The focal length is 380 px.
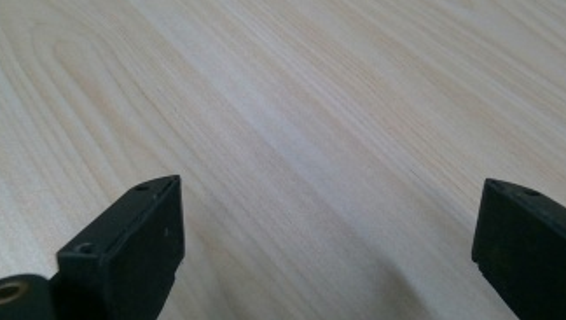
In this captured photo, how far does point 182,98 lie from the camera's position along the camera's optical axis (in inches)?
5.82

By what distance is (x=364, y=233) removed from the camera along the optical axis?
5.01 inches

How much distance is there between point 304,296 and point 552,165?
111 mm

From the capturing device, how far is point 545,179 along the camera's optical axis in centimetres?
14.3

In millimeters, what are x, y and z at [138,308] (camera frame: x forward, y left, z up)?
(71, 27, -28)

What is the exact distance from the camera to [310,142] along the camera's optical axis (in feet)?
0.468

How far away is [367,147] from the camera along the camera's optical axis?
14.3 cm

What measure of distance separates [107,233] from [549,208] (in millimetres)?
87

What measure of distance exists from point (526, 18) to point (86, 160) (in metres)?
0.210

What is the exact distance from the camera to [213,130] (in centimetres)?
14.2

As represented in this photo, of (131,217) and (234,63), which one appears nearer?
(131,217)

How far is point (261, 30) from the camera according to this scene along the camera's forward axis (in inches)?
6.61

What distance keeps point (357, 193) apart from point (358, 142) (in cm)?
2.1

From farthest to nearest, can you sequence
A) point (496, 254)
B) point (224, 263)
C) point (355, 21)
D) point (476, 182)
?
point (355, 21) > point (476, 182) > point (224, 263) > point (496, 254)

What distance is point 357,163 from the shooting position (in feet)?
0.460

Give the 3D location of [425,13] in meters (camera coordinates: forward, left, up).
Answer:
(0.183, -0.069, 0.071)

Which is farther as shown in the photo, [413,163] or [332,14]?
[332,14]

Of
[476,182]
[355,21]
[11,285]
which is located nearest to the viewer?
[11,285]

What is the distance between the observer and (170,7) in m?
0.170

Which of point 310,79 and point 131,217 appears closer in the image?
point 131,217

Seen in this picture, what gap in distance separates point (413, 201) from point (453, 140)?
34 mm

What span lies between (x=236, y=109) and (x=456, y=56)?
0.103 meters

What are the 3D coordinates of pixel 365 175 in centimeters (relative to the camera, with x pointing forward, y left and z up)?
(13.8, -3.0, -0.6)
